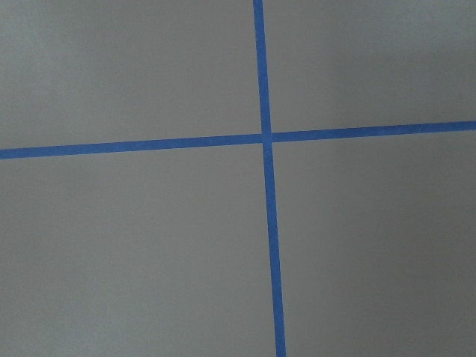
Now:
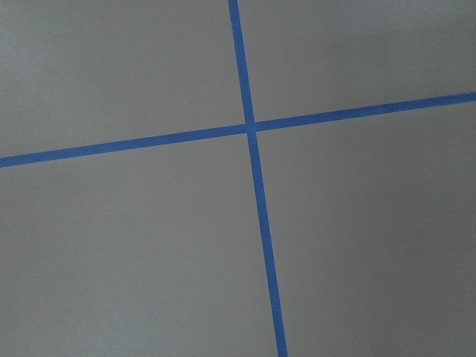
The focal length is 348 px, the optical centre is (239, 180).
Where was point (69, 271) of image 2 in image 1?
[69, 270]
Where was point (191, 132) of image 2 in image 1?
[206, 137]
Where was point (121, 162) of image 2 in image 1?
[132, 163]
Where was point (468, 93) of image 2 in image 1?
out of view
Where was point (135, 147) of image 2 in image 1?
[148, 149]
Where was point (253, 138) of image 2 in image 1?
[268, 149]
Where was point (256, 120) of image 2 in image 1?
[273, 130]
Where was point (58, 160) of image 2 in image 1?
[68, 156]
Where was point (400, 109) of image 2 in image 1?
[419, 131]
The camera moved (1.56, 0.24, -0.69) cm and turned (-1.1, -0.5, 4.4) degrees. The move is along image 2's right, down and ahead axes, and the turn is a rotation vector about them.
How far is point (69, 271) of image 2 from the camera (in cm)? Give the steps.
Same point in image 1: (69, 270)
Lens distortion: small
With the camera's turn undone = (69, 270) rotated by (1.1, 0.5, -4.4) degrees = (81, 275)
Disparity in x = 81 - 69 = 12 px
Pixels from centre = 81 - 239 = -158 px
Depth = (focal length * move right - pixels from centre * move ahead) / disparity = (348 * 1.56 - (-158) * (-0.69)) / 12 = (542.88 - 109.02) / 12 = 433.86 / 12 = 36.2 cm
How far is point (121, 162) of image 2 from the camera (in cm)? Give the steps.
Same point in image 1: (132, 163)
Lens distortion: small
With the camera's turn undone = (132, 163) rotated by (1.1, 0.5, -4.4) degrees = (134, 164)
Disparity in x = 134 - 121 = 13 px
Pixels from centre = 134 - 239 = -105 px
Depth = (focal length * move right - pixels from centre * move ahead) / disparity = (348 * 1.56 - (-105) * (-0.69)) / 13 = (542.88 - 72.45) / 13 = 470.43 / 13 = 36.2 cm
